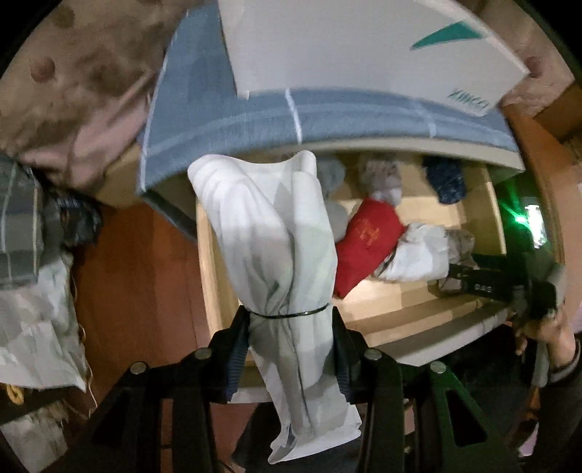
[INFO] the spot at (250, 344) observed depth: 11.0 centimetres.
[INFO] the spot at (411, 227) vs the wooden drawer at (211, 269) farther: The spot at (411, 227).
[INFO] the spot at (274, 92) distance to camera: 15.6 centimetres.
[INFO] the spot at (306, 323) distance from lens: 9.6 centimetres.
